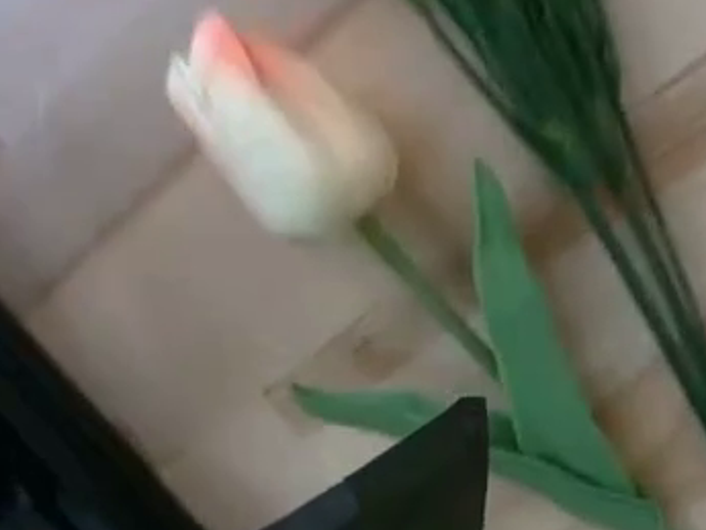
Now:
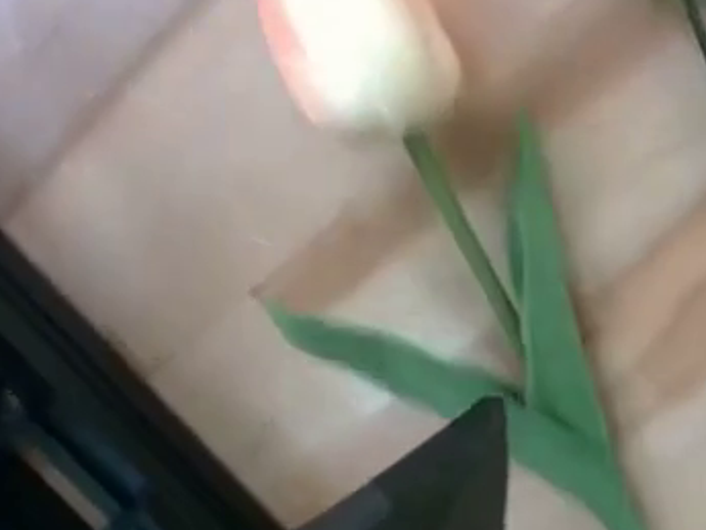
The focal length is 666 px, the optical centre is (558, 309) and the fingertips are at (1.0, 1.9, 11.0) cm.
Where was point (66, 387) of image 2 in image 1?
[72, 475]
